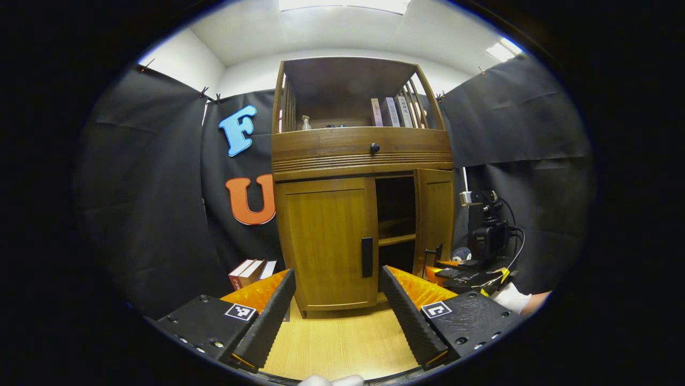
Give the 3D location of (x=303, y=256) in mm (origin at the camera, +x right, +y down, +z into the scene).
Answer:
(-100, 188, 433)

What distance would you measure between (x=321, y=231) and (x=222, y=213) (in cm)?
71.7

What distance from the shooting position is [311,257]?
1.431ft

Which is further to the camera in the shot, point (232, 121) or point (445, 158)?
point (232, 121)

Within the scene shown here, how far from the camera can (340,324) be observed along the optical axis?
0.45 m

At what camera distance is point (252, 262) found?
531 millimetres

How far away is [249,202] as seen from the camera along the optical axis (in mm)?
834

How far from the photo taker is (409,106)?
2.082ft

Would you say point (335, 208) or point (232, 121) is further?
point (232, 121)

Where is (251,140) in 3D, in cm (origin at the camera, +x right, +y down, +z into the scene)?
(-49.5, -35.3, 82.2)

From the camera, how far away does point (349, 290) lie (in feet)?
1.50

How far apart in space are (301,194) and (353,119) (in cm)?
58.2

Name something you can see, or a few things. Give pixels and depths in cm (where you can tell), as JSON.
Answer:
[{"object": "round knob", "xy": [374, 148], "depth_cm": 40.8}, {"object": "small bottle", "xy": [305, 122], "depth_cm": 69.6}, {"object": "open shelf", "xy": [345, 120], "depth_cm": 77.3}, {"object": "cloth", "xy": [155, 203]}]

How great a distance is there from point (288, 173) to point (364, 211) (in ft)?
0.73

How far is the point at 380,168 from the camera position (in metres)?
0.43

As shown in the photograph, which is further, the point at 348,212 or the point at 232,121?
the point at 232,121

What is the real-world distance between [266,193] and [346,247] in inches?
23.58

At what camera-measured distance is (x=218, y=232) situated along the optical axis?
31.50 inches
